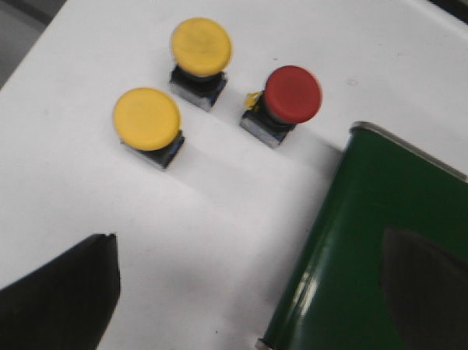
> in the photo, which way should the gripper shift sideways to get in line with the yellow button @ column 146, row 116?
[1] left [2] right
1
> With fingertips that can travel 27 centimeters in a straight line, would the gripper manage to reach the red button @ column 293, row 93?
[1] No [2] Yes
2
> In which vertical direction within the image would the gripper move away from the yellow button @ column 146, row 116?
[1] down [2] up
1
